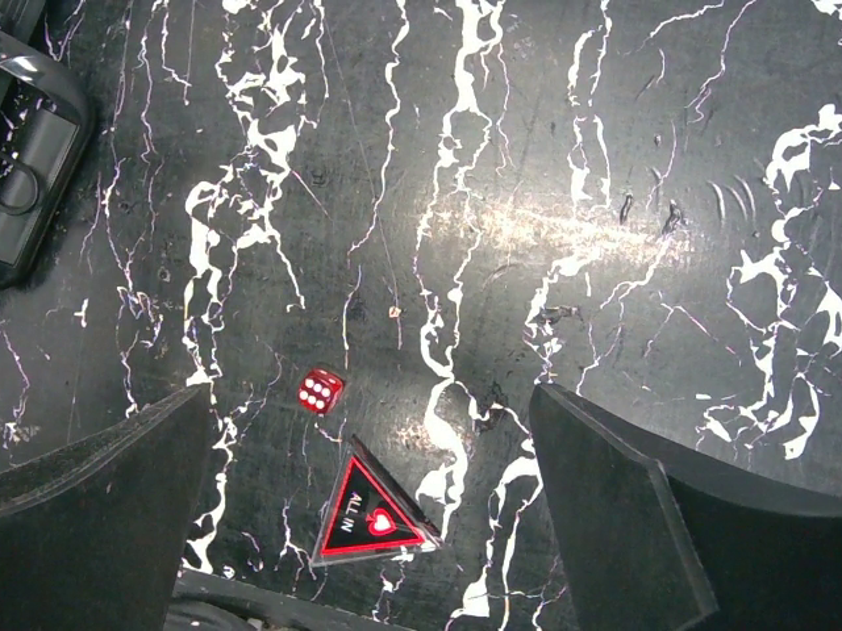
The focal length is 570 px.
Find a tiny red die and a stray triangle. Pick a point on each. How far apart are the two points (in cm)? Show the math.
Tiny red die: pixel (321, 387), depth ≈ 28.4 cm
Stray triangle: pixel (375, 525), depth ≈ 29.1 cm
Gap in the image plane ≈ 7.6 cm
Depth gap = 29.1 − 28.4 = 0.7 cm
Total distance = √(gap in the image plane² + depth gap²) = √(7.6² + 0.7²) = 7.6 cm
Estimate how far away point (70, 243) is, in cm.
33.1
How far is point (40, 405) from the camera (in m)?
0.338
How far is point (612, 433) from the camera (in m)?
0.103
